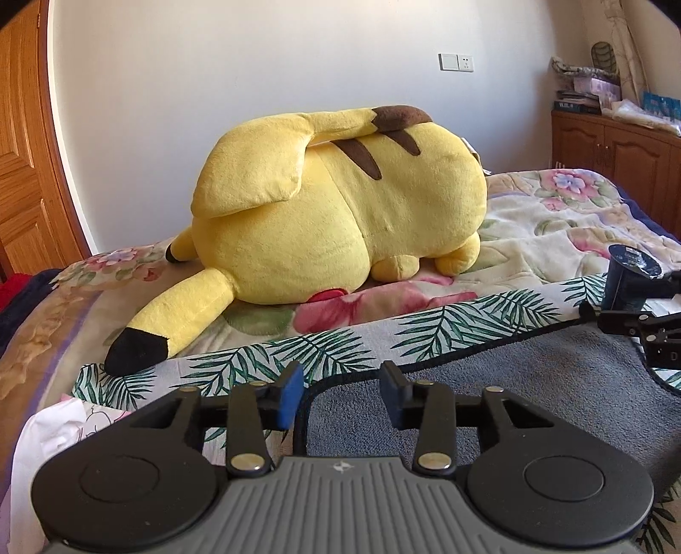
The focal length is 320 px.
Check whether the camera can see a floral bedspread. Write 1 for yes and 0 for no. 1
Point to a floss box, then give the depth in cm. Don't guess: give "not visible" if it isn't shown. not visible
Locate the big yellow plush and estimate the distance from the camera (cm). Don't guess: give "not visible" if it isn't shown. (332, 205), 33.5 cm
